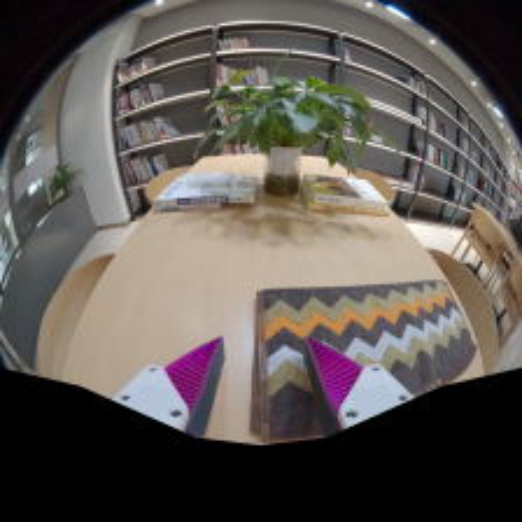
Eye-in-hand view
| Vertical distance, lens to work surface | 21.7 cm. |
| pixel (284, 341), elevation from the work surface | 1.7 cm. |
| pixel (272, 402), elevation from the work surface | 1.9 cm. |
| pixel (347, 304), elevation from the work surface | 1.6 cm. |
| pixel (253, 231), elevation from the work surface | 0.0 cm. |
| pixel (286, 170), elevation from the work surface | 7.2 cm. |
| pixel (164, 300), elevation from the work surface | 0.0 cm. |
